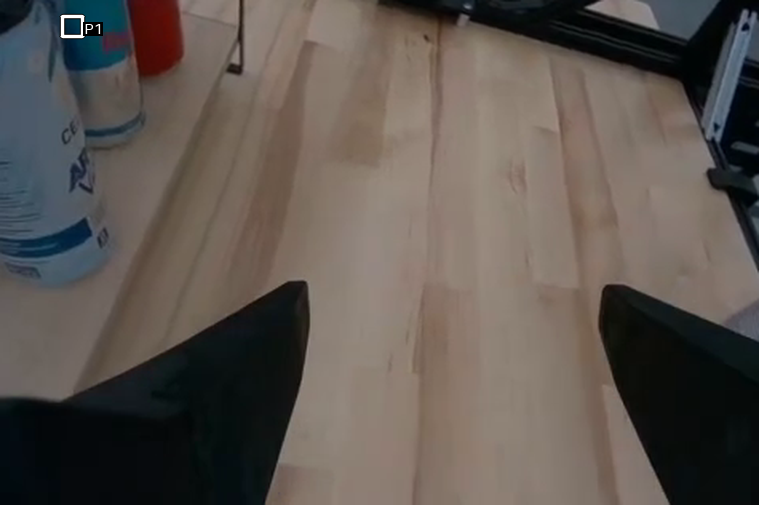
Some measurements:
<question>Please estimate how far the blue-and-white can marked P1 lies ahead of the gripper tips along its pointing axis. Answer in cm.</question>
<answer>17.6 centimetres</answer>
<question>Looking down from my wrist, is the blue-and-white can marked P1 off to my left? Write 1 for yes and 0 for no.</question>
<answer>1</answer>
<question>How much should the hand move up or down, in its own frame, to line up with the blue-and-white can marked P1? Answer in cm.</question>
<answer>6.0 centimetres up</answer>
